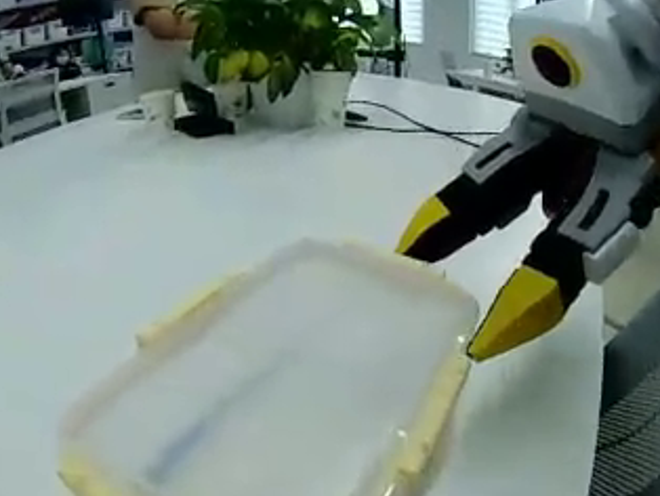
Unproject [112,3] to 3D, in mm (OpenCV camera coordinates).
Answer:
(-2182, -2849, 3971)

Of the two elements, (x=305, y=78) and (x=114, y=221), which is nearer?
(x=114, y=221)

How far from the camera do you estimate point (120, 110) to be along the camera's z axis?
1.12 meters

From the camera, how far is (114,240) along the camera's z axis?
1.279ft

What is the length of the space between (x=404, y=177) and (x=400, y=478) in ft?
1.62

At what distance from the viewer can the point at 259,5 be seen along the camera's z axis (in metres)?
0.70

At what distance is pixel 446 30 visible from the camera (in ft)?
15.93

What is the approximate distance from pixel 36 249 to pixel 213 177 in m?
0.24

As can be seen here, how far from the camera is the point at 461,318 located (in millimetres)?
202

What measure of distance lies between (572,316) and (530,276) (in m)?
0.20

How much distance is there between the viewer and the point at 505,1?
173.20 inches

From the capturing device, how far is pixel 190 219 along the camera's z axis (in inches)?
17.13

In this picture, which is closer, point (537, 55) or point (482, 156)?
point (537, 55)

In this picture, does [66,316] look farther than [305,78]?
No

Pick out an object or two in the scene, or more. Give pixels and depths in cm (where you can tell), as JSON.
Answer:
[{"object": "clear plastic container", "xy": [267, 415]}, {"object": "potted plant", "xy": [267, 26], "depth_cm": 70.9}]

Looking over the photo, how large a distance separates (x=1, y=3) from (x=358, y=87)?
5.49 meters

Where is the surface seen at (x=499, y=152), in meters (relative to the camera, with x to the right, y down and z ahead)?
(0.096, -0.056, 0.235)

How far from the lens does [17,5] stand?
13.335ft
